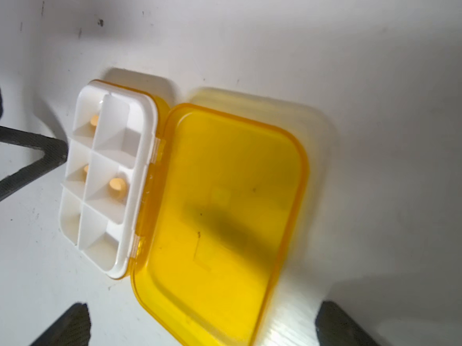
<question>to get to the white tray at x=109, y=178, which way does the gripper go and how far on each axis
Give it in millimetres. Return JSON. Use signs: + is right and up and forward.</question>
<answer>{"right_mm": -55, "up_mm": 15, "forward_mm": 69}</answer>
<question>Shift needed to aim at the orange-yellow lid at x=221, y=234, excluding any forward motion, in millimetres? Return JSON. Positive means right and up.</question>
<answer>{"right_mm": 7, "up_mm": 7}</answer>
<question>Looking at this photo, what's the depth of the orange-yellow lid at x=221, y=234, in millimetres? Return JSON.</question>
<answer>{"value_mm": 122}</answer>
